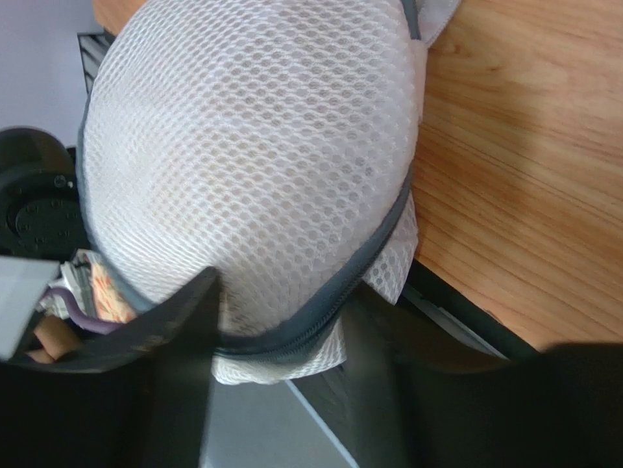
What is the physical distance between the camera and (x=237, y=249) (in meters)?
0.131

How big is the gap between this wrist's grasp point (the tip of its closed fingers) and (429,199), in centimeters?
6.6

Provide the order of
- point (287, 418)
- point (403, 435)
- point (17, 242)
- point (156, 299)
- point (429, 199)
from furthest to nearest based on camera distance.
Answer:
point (287, 418) > point (17, 242) > point (429, 199) > point (156, 299) > point (403, 435)

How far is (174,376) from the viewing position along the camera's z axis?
85mm

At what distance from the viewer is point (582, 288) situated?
0.429 ft

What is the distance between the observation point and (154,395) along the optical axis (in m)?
0.073

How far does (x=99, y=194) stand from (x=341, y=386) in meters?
0.165

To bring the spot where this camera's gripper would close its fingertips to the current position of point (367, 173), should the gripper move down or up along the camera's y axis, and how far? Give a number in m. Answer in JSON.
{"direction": "up", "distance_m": 0.035}

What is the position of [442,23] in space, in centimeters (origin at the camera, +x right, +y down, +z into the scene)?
(4.3, -6.9, 14.0)

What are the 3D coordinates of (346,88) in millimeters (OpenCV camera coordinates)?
(10, -44, 128)

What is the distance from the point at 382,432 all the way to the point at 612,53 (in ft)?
0.351

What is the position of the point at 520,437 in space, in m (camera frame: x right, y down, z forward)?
(0.021, 0.020, 0.043)

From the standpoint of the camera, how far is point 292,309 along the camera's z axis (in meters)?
0.130

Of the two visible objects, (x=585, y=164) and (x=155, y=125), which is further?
(x=155, y=125)

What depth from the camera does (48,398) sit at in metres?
0.045

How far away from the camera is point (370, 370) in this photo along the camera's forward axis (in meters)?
0.097

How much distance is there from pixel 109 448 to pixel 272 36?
12.3 centimetres

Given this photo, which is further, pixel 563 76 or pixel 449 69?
pixel 449 69

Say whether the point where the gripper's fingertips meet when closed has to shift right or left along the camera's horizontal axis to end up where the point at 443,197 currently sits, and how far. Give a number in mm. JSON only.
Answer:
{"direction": "right", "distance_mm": 60}

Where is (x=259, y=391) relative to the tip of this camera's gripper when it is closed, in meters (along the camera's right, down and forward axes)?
(-0.033, 0.116, 0.201)

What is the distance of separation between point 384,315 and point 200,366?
5.1 cm

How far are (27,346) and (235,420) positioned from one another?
21.3cm

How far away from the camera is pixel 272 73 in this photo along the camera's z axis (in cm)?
13.3

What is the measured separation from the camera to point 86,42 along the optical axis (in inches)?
19.56

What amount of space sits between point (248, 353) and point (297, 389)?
16.8 cm

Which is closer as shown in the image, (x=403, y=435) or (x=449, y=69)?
(x=403, y=435)

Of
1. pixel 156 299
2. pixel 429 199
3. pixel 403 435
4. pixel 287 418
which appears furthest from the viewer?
pixel 287 418
